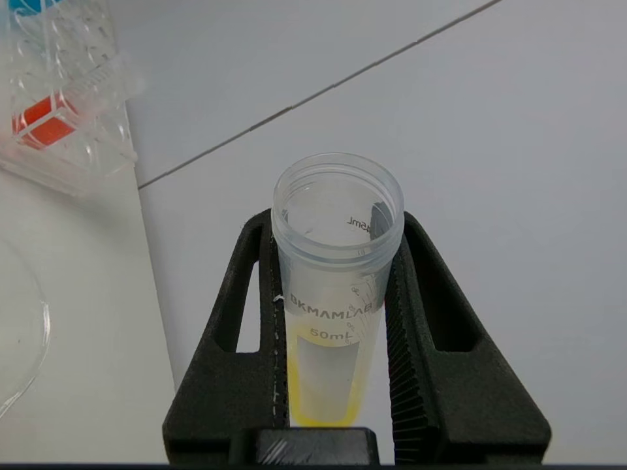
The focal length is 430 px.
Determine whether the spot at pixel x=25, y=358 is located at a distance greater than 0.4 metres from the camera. No
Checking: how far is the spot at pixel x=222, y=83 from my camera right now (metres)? 0.487 metres
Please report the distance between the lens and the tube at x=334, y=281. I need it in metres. 0.143 metres
